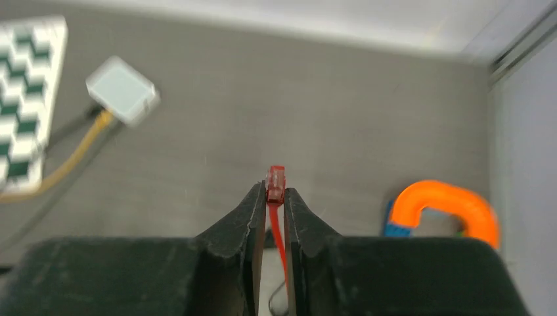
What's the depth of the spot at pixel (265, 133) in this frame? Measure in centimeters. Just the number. 45.1
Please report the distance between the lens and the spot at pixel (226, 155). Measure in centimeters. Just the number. 44.2
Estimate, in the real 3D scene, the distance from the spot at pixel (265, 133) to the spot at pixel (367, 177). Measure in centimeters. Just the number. 16.9
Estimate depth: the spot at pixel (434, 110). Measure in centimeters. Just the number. 45.3
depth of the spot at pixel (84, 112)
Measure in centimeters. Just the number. 47.7
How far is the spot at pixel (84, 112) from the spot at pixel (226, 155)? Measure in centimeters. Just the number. 26.1
